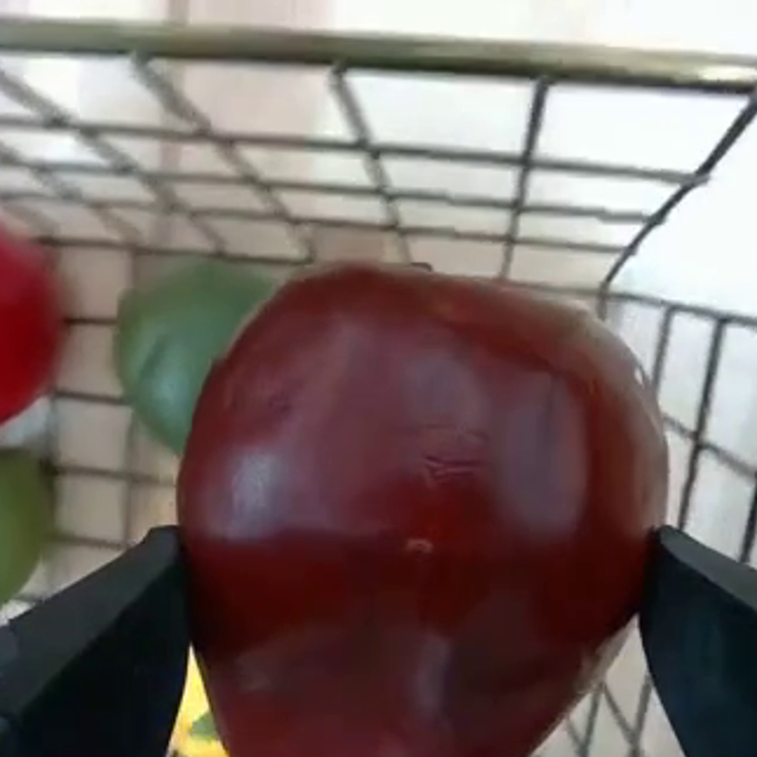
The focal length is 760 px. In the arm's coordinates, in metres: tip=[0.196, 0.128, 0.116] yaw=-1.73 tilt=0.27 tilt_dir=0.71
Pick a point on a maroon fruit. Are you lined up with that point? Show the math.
Maroon fruit: at (411, 528)
Going straight down, the gripper lands at: (418, 561)
Gap right in the picture: about 0.001 m
Gap up in the picture: about 0.011 m
Picture right, in the arm's axes = (cos(yaw), sin(yaw)) = (cos(-1.73), sin(-1.73)) = (-0.159, -0.987)
Picture up, in the arm's axes = (-sin(yaw), cos(yaw)) = (0.987, -0.159)
Move = gap right * picture right + gap up * picture up = 0.001 * (-0.159, -0.987) + 0.011 * (0.987, -0.159) = (0.011, -0.003) m
Target = tip + move = (0.196, 0.128) + (0.011, -0.003) = (0.207, 0.125) m
Distance to move = sqrt(0.011^2 + (-0.003)^2) = 0.011 m
Lined up (within 0.02 m)? 0.011 < 0.02, so yes
